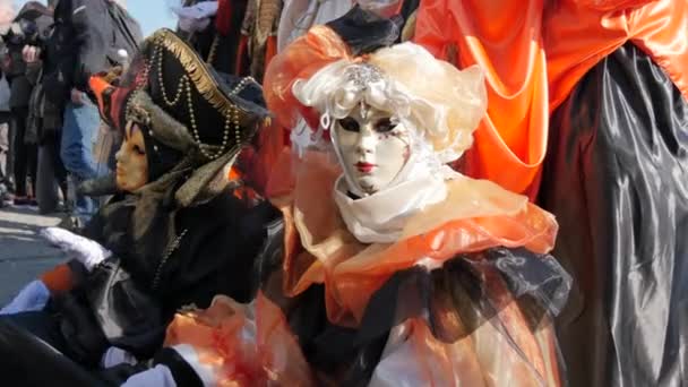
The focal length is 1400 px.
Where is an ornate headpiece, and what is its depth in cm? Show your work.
Location: (376, 83)
Opposite edges: (274, 58), (484, 110)
Size in the image = sqrt((484 - 274)^2 + (110 - 58)^2) = 216 px
Real size ≈ 47.6 cm
Depth = focal length * real size / size in the image = 1400 * 47.6 / 216 = 308.5 cm
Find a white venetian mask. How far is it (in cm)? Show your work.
Location: (370, 148)
Opposite edges: (364, 104), (376, 191)
Size in the image = sqrt((376 - 364)^2 + (191 - 104)^2) = 88 px
Real size ≈ 18.9 cm
Depth = focal length * real size / size in the image = 1400 * 18.9 / 88 = 300.7 cm
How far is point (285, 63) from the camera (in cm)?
319.1
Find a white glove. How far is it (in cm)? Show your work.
Location: (77, 247)
Opposite edges: (41, 230), (104, 259)
Size in the image = sqrt((104 - 41)^2 + (259 - 230)^2) = 69 px
Real size ≈ 17.9 cm
Depth = focal length * real size / size in the image = 1400 * 17.9 / 69 = 363.2 cm
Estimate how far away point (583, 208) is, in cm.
326.9
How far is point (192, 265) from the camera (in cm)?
353.8
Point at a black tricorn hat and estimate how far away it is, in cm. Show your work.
Location: (183, 111)
Opposite edges: (127, 70), (235, 154)
Size in the image = sqrt((235 - 127)^2 + (154 - 70)^2) = 137 px
Real size ≈ 34.8 cm
Depth = focal length * real size / size in the image = 1400 * 34.8 / 137 = 355.6 cm
